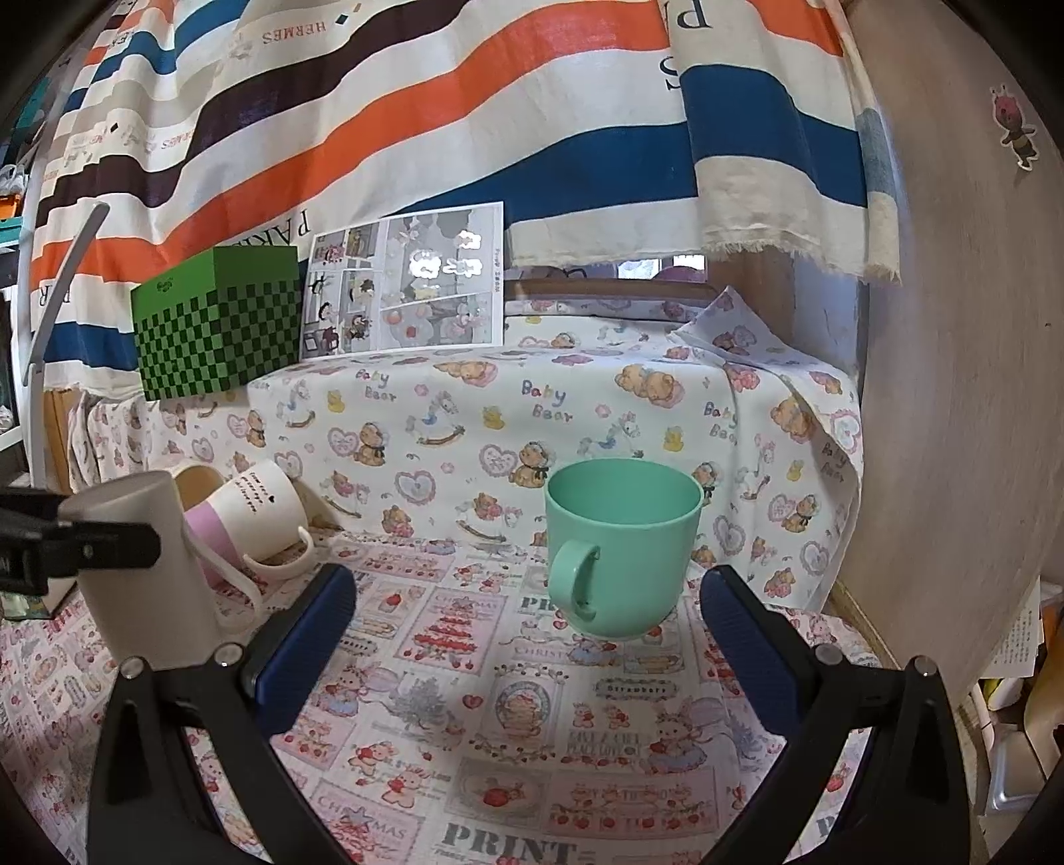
Q: need width of the green cup
(in inches)
A: 3.0
